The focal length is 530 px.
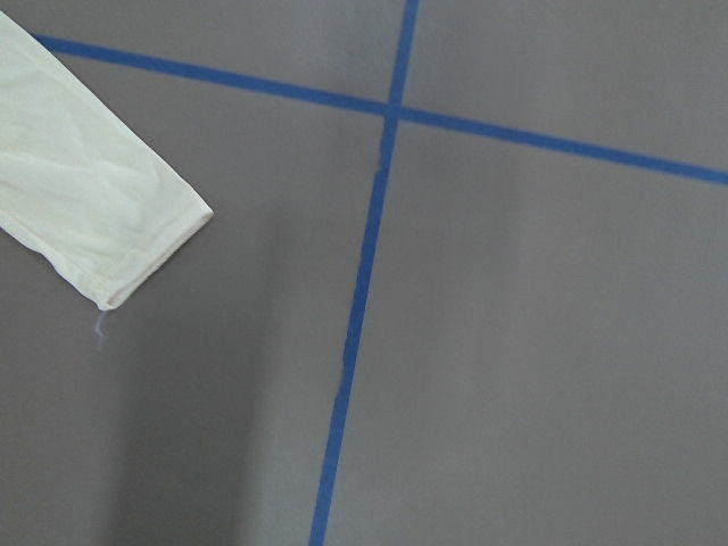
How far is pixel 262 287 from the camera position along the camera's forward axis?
36.6cm

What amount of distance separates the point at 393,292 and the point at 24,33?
0.31 m

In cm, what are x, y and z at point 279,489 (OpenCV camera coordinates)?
(-5.9, 14.9, 35.9)

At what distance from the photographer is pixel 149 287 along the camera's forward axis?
363 millimetres

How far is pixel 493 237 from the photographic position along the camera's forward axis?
14.87 inches

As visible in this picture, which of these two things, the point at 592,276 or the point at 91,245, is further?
the point at 592,276

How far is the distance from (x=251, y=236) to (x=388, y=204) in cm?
9.9

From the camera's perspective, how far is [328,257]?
0.37 meters

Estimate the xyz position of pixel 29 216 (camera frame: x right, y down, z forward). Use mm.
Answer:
(-229, -37, 357)

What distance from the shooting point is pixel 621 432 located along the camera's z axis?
376mm

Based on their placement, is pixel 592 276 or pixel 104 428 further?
pixel 592 276

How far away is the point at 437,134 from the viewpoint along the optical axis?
0.38m

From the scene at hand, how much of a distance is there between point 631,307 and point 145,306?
345 mm

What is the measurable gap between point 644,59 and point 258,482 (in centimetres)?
41.4

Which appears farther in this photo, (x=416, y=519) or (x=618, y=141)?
(x=618, y=141)

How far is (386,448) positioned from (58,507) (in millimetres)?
222

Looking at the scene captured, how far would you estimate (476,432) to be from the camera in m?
0.37

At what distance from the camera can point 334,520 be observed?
35.9 centimetres

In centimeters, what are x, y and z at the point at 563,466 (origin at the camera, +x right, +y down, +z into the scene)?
(14.0, 13.9, 37.2)

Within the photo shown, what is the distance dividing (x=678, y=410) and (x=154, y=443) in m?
0.37

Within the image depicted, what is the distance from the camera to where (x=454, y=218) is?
377 millimetres
